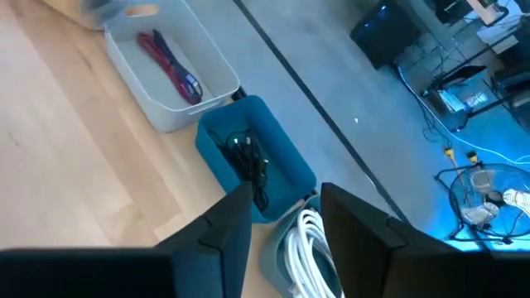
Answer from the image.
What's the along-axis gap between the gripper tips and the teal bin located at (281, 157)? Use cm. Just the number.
34.6
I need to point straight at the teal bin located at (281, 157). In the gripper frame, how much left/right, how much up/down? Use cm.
2.2 right, then 12.9 down
